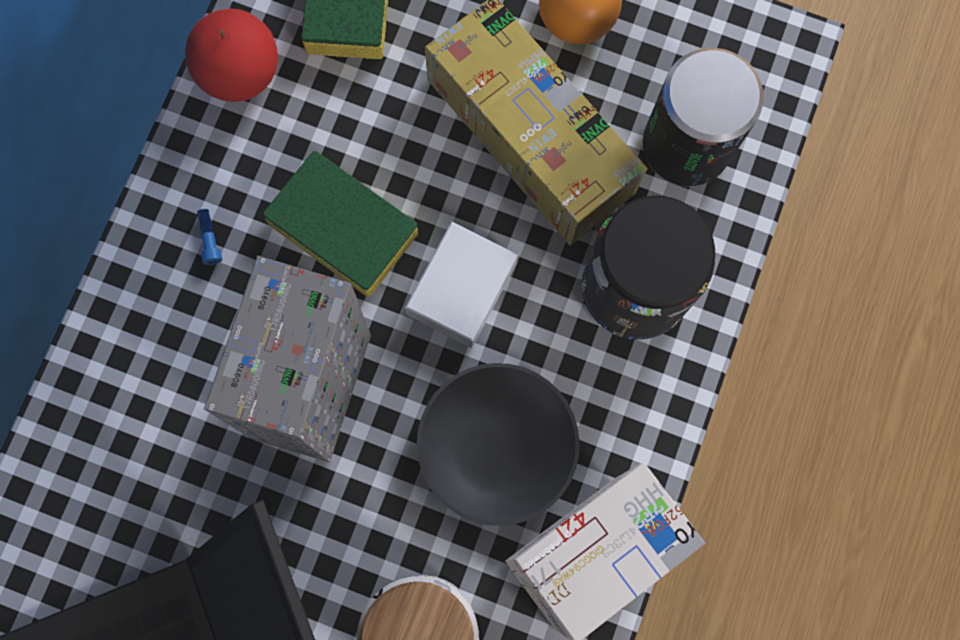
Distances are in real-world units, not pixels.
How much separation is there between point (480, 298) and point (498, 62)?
184 millimetres

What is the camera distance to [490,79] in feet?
2.993

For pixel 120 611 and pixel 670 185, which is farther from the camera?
pixel 670 185

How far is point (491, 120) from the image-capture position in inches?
35.64

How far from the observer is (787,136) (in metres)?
0.975

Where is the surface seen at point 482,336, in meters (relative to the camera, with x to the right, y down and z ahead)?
(0.002, 0.013, 0.936)

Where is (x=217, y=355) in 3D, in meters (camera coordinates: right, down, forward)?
(-0.207, 0.028, 0.930)

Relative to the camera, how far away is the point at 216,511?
2.968 feet

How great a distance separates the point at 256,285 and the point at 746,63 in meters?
0.395

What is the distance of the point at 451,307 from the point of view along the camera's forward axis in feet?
2.980

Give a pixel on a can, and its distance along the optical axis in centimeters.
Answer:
(702, 116), 86.0 centimeters

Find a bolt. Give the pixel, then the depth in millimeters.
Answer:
(208, 239), 936 millimeters

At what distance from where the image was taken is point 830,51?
0.991 metres

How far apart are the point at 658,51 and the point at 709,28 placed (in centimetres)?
4.9

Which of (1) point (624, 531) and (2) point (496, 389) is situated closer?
(1) point (624, 531)

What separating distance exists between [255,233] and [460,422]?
22.6cm

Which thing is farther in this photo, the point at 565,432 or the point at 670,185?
the point at 670,185

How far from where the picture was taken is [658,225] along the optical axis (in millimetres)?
838

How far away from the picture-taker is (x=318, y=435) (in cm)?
81.7
